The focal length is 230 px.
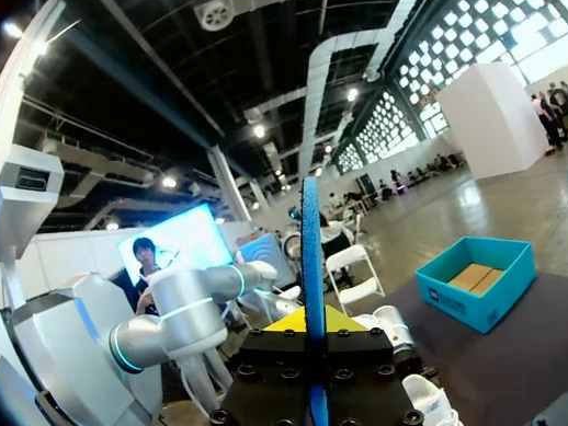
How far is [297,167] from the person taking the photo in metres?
7.56

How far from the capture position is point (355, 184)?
7182 millimetres

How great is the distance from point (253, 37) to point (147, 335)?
5.32m

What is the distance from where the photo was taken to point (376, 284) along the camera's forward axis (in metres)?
1.92

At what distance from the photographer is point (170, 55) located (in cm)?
336.6

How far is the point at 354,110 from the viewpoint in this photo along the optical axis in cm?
746.4

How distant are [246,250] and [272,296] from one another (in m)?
2.73

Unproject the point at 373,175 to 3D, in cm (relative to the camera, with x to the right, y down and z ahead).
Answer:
(297.6, -128.4, 729.9)

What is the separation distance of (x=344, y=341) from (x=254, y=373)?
0.120ft

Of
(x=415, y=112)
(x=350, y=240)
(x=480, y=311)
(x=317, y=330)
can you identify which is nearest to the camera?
(x=317, y=330)

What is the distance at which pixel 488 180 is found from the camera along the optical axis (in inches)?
152.00

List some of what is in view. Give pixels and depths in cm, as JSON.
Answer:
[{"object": "insole", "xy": [313, 283], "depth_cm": 8.8}]

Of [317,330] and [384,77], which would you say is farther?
[384,77]

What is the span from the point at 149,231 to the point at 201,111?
14.104 feet

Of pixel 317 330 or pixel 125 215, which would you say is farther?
pixel 125 215

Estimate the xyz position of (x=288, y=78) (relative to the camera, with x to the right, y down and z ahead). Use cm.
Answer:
(1.5, -363.8, 549.4)

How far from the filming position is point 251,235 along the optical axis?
3589mm

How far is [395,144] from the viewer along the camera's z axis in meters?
6.94
